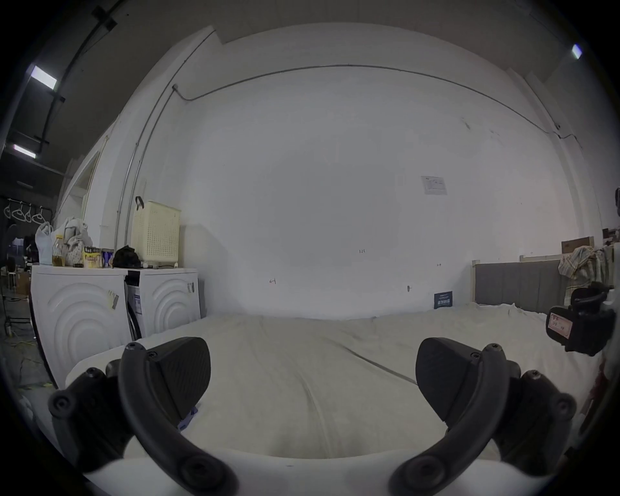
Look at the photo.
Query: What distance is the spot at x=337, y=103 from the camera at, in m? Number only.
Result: 1.38
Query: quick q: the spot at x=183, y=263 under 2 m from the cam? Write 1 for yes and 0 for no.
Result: 1
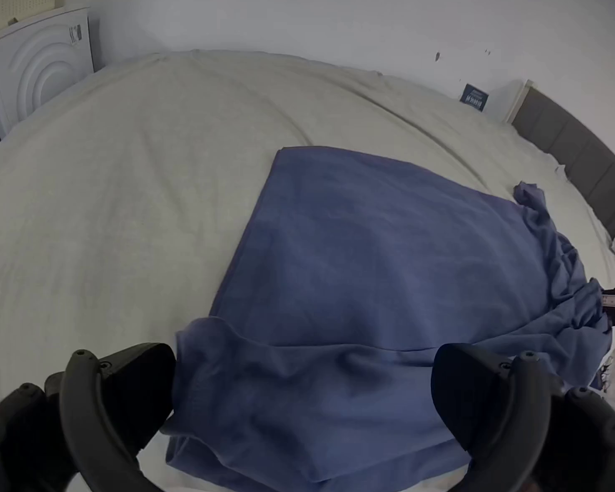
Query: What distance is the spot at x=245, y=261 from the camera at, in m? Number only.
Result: 0.18
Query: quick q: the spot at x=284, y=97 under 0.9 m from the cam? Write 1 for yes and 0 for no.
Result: 1
